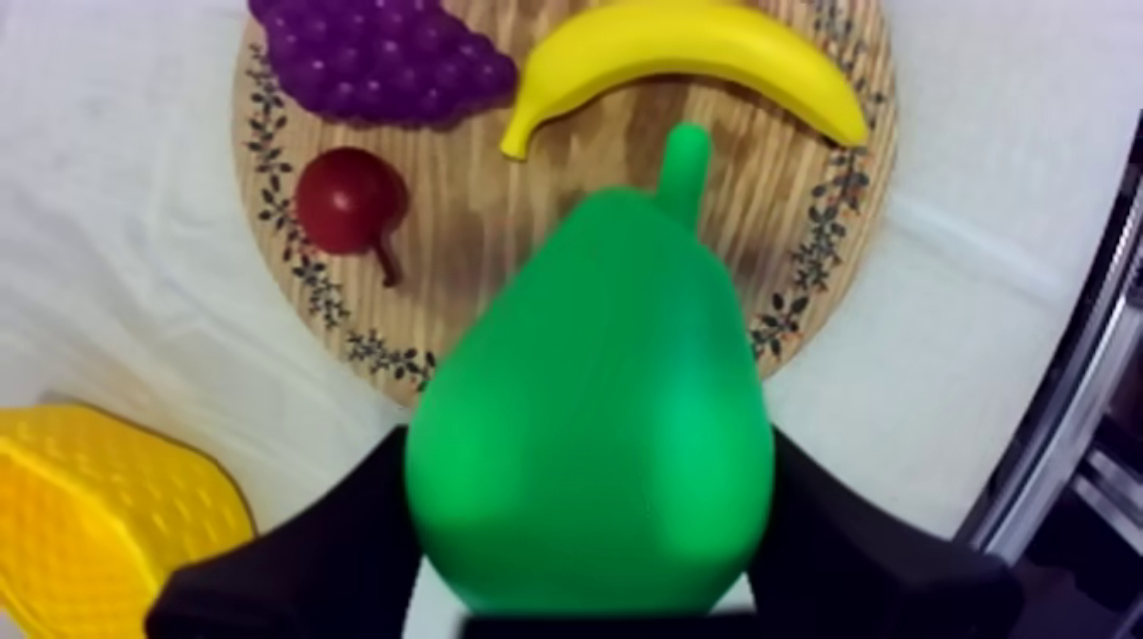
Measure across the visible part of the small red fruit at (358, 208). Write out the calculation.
True span ~ 5.0 cm
Edge pixels: (335, 253), (384, 160)
Span in the image = sqrt((384 - 335)**2 + (253 - 160)**2) = 105 px
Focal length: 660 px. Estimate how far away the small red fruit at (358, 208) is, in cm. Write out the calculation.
Distance from the camera = focal length * true span / span in the image = 660 * 5.0 / 105 = 31.4 cm
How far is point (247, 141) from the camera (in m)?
0.32
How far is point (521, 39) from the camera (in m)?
0.30
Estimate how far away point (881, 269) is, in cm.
30.1
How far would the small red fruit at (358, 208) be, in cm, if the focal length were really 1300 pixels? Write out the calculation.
Distance from the camera = focal length * true span / span in the image = 1300 * 5.0 / 105 = 61.9 cm
